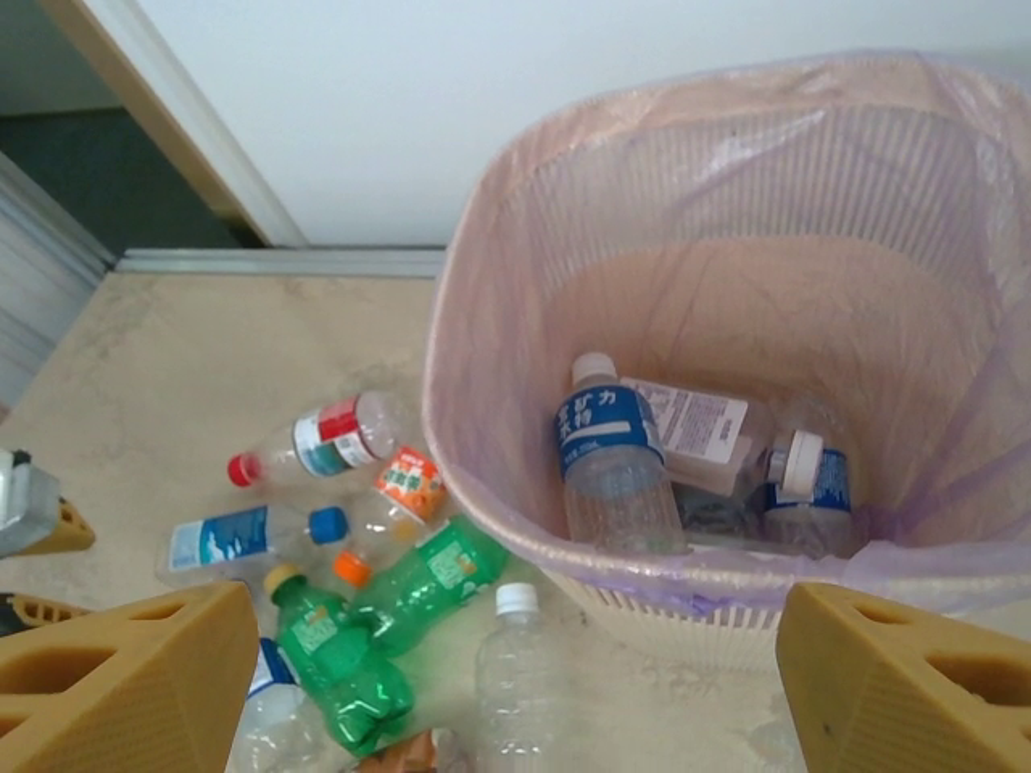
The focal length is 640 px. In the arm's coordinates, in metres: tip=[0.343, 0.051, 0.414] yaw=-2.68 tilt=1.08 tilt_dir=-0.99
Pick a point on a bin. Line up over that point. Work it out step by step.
Bin: pixel (458, 330)
Spot straight below the gripper: (653, 770)
Offset right in the image ≈ -0.054 m
Offset up in the image ≈ 0.153 m
Image right, in the arm's axes = (cos(yaw), sin(yaw)) = (cos(-2.68), sin(-2.68)) = (-0.895, -0.445)
Image up, in the arm's axes = (-sin(yaw), cos(yaw)) = (0.445, -0.895)
Move = offset right · image right + offset up · image up = -0.054 · (-0.895, -0.445) + 0.153 · (0.445, -0.895) = (0.116, -0.113) m
Target = tip + move = (0.343, 0.051) + (0.116, -0.113) = (0.459, -0.062) m
Length of the move = √(0.116² + (-0.113)²) = 0.162 m
Lined up to begin with (within 0.02 m)? 0.162 ≥ 0.02, so no
